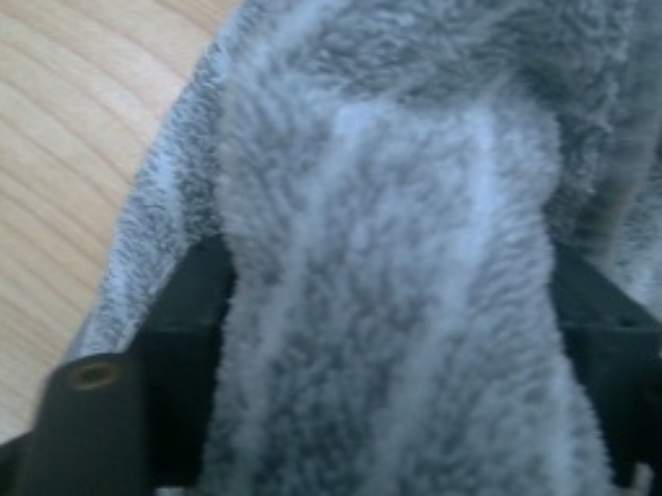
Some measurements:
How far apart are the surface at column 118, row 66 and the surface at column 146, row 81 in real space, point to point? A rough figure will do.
I get 0.01 meters.
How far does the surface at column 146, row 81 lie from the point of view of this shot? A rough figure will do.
0.15 meters from the camera.
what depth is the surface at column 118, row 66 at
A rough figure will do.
Looks like 0.15 meters.
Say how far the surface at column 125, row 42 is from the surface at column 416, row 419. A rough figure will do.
About 0.13 meters.
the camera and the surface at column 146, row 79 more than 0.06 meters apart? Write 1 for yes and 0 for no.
1
